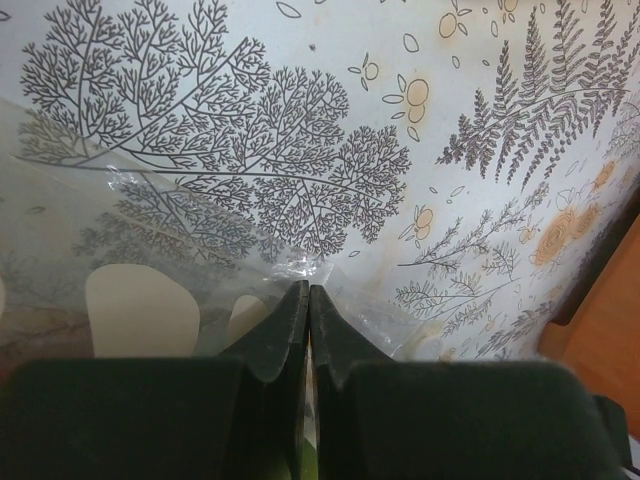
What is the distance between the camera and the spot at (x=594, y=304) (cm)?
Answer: ~32.9 cm
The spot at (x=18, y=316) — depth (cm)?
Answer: ~10.4 cm
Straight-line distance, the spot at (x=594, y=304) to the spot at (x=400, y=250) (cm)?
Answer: ~25.2 cm
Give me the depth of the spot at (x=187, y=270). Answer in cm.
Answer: ~12.6 cm
